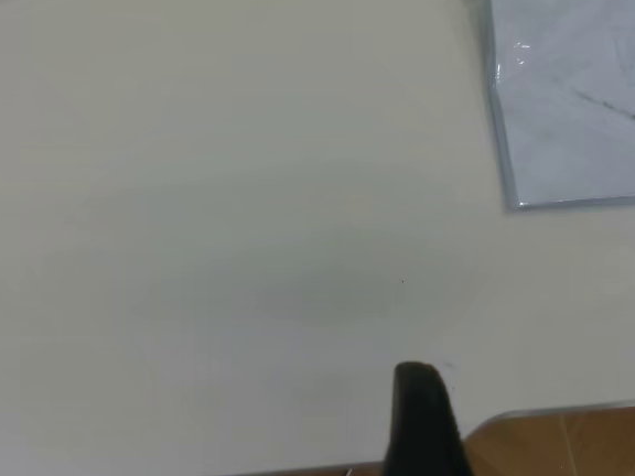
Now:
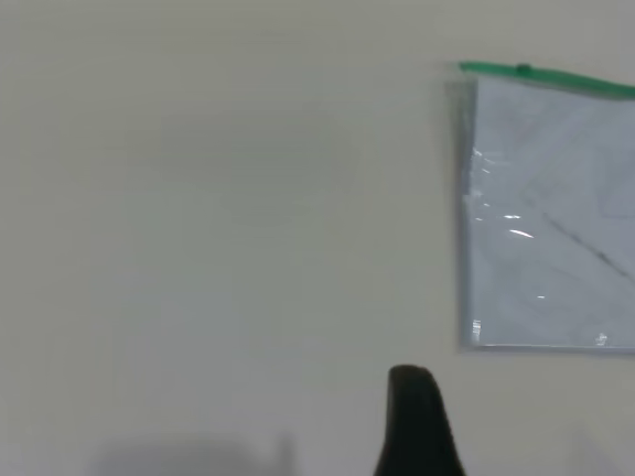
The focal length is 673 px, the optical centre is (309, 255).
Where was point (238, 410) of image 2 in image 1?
[295, 278]
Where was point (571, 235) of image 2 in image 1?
[601, 102]
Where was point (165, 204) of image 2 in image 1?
[214, 119]
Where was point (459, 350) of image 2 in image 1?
[505, 213]
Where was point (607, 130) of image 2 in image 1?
[623, 12]
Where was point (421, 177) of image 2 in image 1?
[448, 72]
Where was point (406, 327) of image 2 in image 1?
[448, 196]
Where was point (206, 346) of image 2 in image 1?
[260, 228]
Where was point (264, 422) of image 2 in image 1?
[319, 286]
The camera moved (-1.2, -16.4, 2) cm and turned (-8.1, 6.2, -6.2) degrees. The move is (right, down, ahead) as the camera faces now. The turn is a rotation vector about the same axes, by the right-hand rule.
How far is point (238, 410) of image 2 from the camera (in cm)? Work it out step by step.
Match in image 1: (295, 278)
Lens distortion: small
Corrected for the turn = (295, 278) rotated by (8.1, -6.2, 6.2) degrees = (224, 177)
Shift in y = 177 - 410 = -233 px
Pixels from centre = 177 - 255 = -78 px
Depth = (focal length × move down - pixels from centre × move ahead) / shift = (673 × (-16.4) - (-78) × 2) / (-233) = (-11037.2 - (-156)) / (-233) = -10881.2 / (-233) = 46.7 cm
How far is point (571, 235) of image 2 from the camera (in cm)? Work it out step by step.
Match in image 1: (601, 102)
Lens distortion: small
Corrected for the turn = (601, 102) rotated by (8.1, -6.2, 6.2) degrees = (547, 36)
Shift in y = 36 - 235 = -199 px
Pixels from centre = 36 - 255 = -219 px
Depth = (focal length × move down - pixels from centre × move ahead) / shift = (673 × (-16.4) - (-219) × 2) / (-199) = (-11037.2 - (-438)) / (-199) = -10599.2 / (-199) = 53.3 cm
